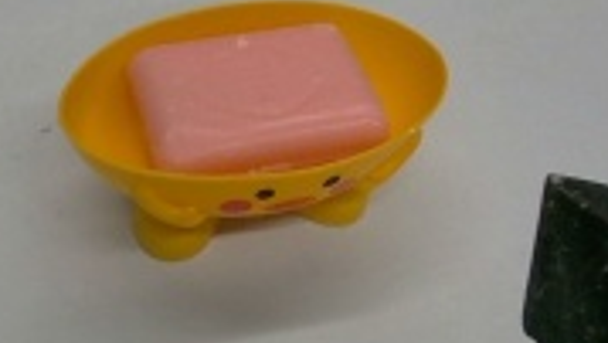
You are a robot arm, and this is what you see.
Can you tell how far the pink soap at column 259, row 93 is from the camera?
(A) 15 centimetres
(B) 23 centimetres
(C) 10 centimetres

(B) 23 centimetres

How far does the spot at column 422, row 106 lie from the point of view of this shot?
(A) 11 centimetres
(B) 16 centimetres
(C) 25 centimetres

(C) 25 centimetres

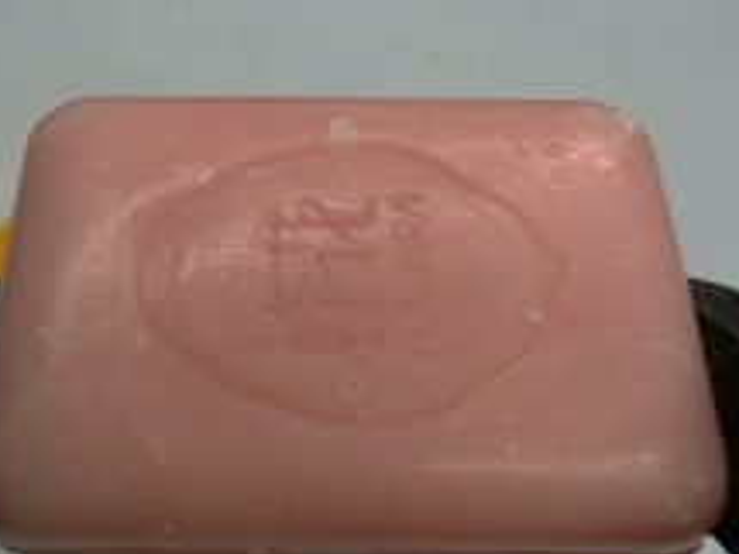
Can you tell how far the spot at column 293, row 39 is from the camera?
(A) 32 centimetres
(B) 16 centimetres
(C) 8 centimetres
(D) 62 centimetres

(A) 32 centimetres

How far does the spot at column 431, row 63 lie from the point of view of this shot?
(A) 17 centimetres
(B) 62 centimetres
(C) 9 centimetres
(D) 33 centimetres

(D) 33 centimetres

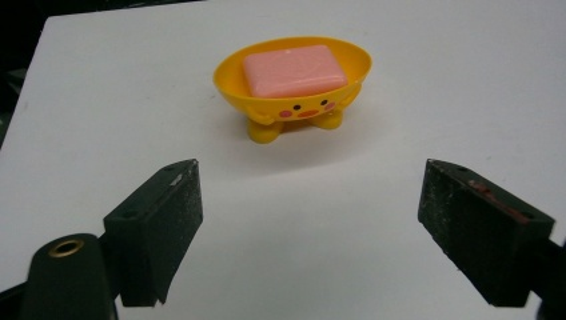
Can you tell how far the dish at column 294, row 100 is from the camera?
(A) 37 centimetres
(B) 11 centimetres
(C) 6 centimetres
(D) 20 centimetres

(D) 20 centimetres

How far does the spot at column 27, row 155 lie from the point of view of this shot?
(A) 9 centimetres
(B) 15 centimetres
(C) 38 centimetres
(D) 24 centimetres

(D) 24 centimetres

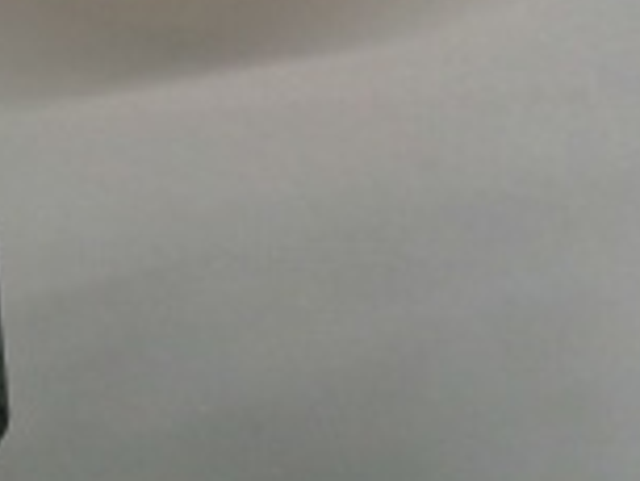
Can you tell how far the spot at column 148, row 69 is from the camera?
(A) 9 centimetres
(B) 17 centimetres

(B) 17 centimetres

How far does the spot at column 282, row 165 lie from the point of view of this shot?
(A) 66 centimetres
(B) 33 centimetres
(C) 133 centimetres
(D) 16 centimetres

(D) 16 centimetres

